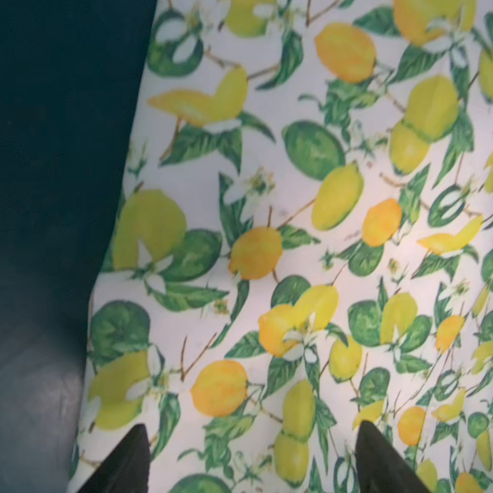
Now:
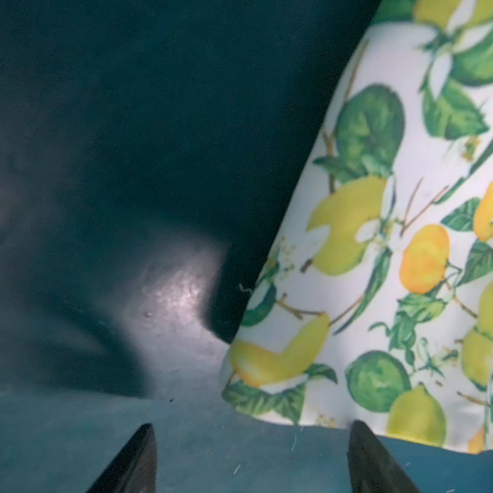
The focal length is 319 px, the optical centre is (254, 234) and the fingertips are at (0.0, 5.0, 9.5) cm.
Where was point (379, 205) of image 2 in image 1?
[145, 368]
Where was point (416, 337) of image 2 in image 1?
[231, 452]
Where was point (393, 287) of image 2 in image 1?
[194, 418]
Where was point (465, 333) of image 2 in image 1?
[275, 438]
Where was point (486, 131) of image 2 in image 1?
[227, 294]
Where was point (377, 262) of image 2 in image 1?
[162, 406]
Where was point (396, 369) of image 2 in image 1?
[218, 486]
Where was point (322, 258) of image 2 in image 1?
[101, 419]
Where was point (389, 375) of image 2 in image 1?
out of view
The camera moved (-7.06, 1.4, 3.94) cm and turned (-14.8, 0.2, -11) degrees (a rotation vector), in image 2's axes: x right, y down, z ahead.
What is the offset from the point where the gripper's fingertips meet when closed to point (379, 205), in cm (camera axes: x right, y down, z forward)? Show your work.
Match in image 1: (145, 368)
Lens distortion: small
Corrected for the turn = (145, 368) rotated by (14.8, -0.2, 11) degrees = (136, 258)
Parallax in x = 136 - 379 = -243 px
Pixels from centre = 136 - 254 = -118 px
Depth = (focal length * move right - pixels from centre * move ahead) / parallax = (319 * (-7.06) - (-118) * 3.94) / (-243) = (-2252.14 - (-464.92)) / (-243) = -1787.22 / (-243) = 7.4 cm
Right of the camera = (x - centre x) * depth / focal length = (379 - 254) * 7.4 / 319 = 2.9 cm
Down from the camera = (y - centre y) * depth / focal length = (205 - 234) * 7.4 / 319 = -0.7 cm
From the fingertips = (right, down, depth) - fingertips = (2.9, -0.7, 7.4) - (0.0, 5.0, 9.5) = (2.9, -5.7, -2.1) cm
Is that point where the fingertips would close? no
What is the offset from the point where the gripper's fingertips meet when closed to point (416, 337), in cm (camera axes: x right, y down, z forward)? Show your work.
Match in image 1: (231, 452)
Lens distortion: small
Corrected for the turn = (231, 452) rotated by (14.8, -0.2, 11) degrees = (204, 341)
Parallax in x = 204 - 416 = -212 px
Pixels from centre = 204 - 254 = -50 px
Depth = (focal length * move right - pixels from centre * move ahead) / parallax = (319 * (-7.06) - (-50) * 3.94) / (-212) = (-2252.14 - (-197)) / (-212) = -2055.14 / (-212) = 9.7 cm
Right of the camera: about 4.9 cm
Down from the camera: about 2.9 cm
From the fingertips = (right, down, depth) - fingertips = (4.9, 2.9, 9.7) - (0.0, 5.0, 9.5) = (4.9, -2.1, 0.2) cm
Is that point where the fingertips would close? no
